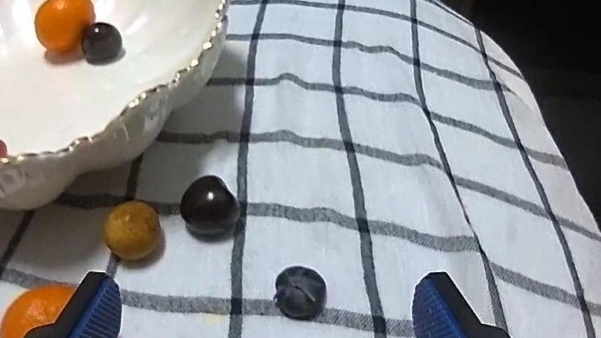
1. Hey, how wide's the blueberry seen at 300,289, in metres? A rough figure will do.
~0.02 m
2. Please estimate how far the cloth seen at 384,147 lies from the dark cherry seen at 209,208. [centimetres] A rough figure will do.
~11 cm
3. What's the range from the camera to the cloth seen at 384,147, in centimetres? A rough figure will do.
~26 cm
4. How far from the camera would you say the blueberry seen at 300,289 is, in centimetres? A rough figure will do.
~19 cm
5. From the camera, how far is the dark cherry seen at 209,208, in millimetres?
~216 mm
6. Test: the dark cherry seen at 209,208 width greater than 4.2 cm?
no
